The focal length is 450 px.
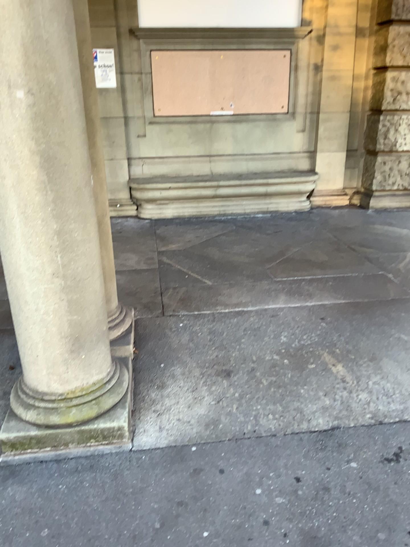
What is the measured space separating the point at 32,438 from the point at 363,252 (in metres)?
3.39

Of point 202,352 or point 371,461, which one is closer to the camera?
point 371,461

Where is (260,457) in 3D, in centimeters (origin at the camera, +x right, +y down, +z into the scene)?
(25, 84, 200)

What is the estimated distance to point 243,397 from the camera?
7.81ft

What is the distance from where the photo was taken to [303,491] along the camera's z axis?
182cm

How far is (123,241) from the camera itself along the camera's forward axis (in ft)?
15.8

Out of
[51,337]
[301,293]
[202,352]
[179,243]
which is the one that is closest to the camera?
[51,337]

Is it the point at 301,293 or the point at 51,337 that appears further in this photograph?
the point at 301,293

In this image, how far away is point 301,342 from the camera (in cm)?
288

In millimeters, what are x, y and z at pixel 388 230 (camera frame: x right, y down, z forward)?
(2029, -404, 4957)

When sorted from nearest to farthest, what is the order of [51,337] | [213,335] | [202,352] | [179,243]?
[51,337]
[202,352]
[213,335]
[179,243]

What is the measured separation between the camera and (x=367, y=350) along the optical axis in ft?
9.04

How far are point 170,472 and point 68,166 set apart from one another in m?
1.34

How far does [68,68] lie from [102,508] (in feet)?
5.57

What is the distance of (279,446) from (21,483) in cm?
113

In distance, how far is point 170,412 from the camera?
228 cm

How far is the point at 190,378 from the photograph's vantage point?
2.54 meters

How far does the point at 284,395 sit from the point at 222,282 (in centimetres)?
153

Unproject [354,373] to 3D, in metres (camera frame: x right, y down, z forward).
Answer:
(0.85, 0.60, 2.54)

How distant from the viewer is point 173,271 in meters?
4.02

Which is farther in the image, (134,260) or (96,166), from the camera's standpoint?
(134,260)

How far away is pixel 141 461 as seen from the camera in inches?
78.1

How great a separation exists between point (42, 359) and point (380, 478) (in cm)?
152
